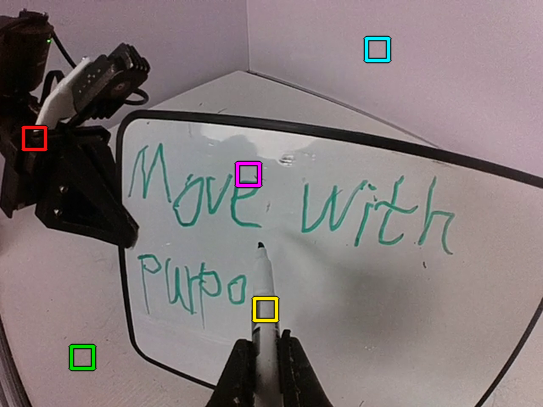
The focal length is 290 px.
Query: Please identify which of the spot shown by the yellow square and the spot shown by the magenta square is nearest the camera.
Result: spot shown by the yellow square
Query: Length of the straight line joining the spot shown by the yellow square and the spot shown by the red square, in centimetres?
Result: 18.2
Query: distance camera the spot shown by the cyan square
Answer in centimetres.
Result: 49.3
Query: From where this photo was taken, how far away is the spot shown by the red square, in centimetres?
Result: 15.0
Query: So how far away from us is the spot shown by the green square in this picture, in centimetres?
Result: 23.7
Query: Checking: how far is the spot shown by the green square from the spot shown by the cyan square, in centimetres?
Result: 67.4
